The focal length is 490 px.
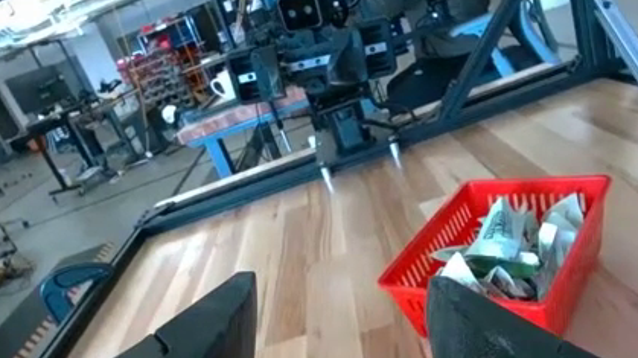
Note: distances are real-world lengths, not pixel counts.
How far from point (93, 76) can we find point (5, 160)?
39.38 inches

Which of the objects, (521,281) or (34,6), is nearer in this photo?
(521,281)

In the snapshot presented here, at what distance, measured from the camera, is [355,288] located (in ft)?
1.461

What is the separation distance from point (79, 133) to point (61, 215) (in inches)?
29.05

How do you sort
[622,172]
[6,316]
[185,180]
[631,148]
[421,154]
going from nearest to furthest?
[622,172] < [631,148] < [421,154] < [6,316] < [185,180]

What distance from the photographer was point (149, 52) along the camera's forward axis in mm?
4091

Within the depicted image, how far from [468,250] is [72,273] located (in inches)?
21.29

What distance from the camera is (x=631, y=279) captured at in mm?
334

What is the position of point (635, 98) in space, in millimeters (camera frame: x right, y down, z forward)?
(382, -97, 610)

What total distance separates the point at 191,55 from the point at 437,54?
2.902m

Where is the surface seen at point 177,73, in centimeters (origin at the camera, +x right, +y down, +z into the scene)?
(-117.7, -86.6, 412.9)

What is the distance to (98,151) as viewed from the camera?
4.223m

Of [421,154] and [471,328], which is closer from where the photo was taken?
[471,328]

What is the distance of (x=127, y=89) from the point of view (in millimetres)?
4204

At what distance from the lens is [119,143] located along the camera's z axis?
4252 mm

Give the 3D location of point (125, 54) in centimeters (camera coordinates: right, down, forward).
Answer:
(-160.6, -103.0, 411.9)

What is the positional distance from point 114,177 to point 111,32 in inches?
46.74

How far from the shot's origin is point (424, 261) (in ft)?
1.207

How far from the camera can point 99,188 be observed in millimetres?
4062

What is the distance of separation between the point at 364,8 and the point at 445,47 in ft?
3.740

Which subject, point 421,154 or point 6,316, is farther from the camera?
point 6,316

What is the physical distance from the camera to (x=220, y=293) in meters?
0.092

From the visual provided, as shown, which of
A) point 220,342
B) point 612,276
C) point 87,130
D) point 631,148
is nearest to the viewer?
point 220,342
